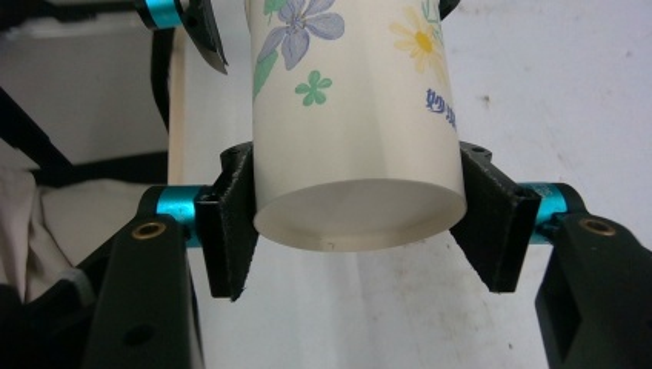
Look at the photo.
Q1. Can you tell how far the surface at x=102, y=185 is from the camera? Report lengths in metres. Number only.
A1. 0.39

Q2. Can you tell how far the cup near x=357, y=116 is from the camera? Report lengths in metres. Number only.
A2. 0.07

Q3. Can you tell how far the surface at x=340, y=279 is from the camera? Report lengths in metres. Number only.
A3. 0.22

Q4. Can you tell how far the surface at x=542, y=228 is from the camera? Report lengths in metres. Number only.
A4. 0.08

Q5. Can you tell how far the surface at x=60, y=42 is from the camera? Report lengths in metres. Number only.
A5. 1.41

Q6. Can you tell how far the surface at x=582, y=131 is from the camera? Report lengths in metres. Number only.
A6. 0.27

